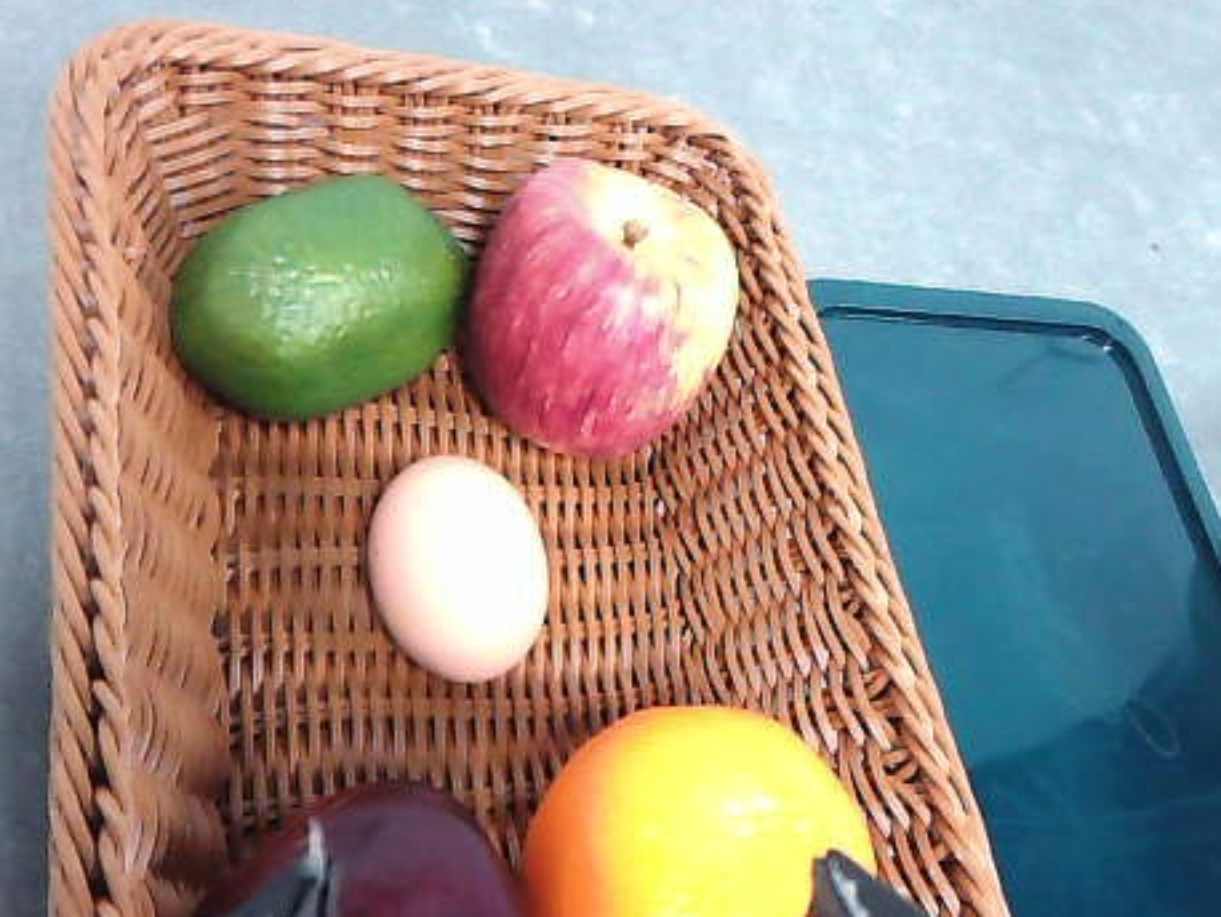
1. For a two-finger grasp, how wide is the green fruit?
5.3 centimeters
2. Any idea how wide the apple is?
6.9 centimeters
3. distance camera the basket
24.4 centimeters
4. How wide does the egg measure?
4.4 centimeters
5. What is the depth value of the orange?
24.7 centimeters
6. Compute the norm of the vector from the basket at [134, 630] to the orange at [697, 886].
12.5 centimeters
